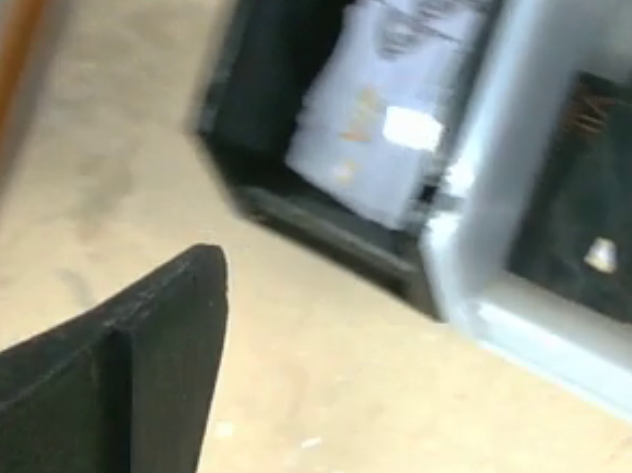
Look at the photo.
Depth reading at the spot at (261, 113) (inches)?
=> 14.9 inches
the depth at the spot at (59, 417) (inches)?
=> 3.6 inches
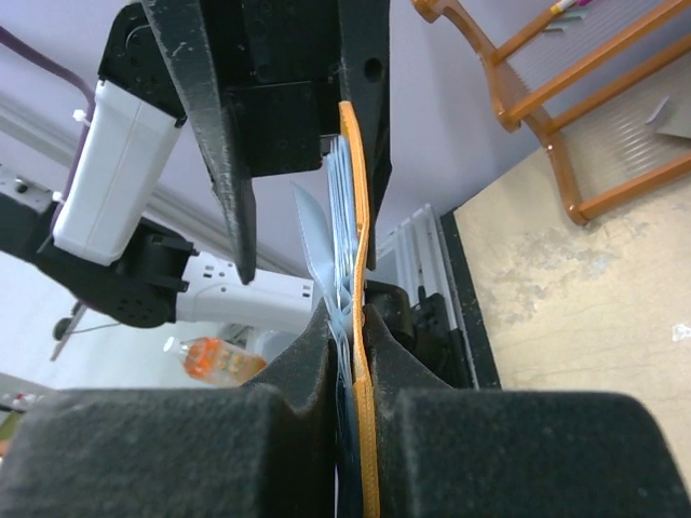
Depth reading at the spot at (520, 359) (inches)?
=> 18.7 inches
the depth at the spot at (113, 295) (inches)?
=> 15.5 inches
